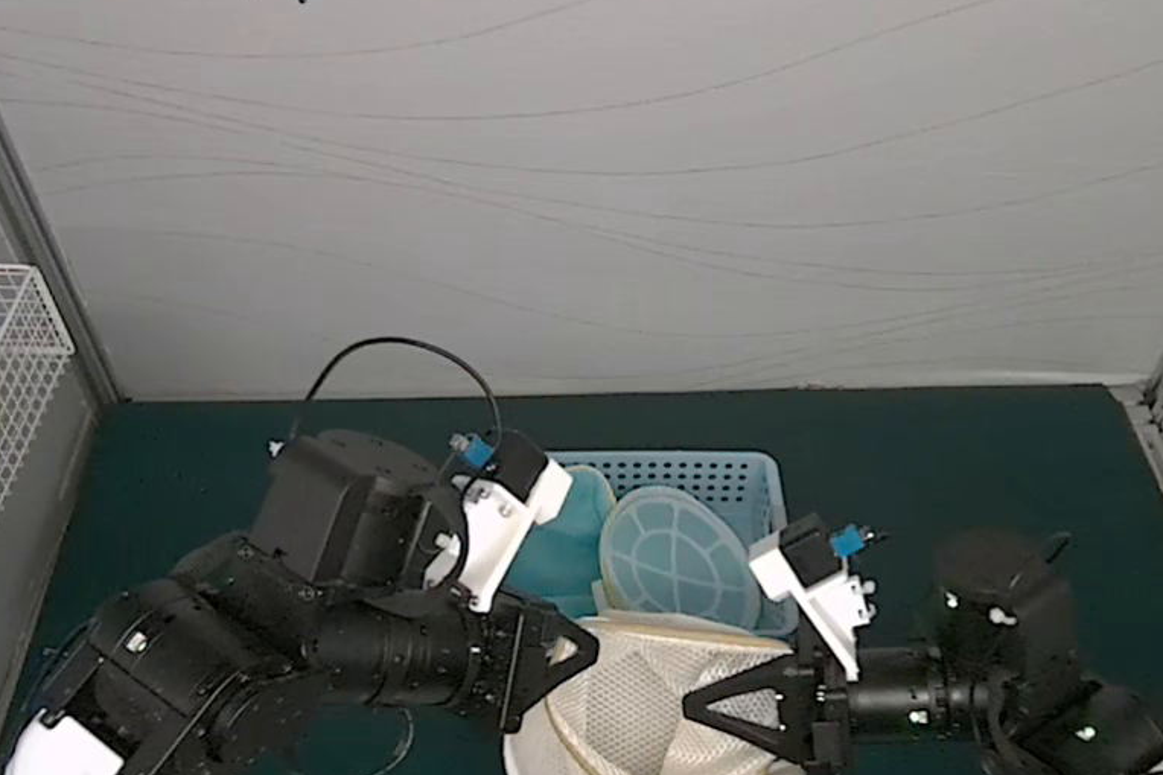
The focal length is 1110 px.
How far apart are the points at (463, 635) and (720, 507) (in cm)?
59.6
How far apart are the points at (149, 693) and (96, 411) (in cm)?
91.3
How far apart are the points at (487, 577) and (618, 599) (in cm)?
43.0
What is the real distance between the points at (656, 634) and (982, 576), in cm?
18.5
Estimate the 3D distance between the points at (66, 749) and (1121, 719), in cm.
50.9
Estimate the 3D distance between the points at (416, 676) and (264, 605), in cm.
9.0
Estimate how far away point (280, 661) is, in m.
0.44
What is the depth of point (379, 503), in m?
0.47
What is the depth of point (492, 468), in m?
0.56
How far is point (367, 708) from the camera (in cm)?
51.9
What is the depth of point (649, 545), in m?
1.05
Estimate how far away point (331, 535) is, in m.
0.46
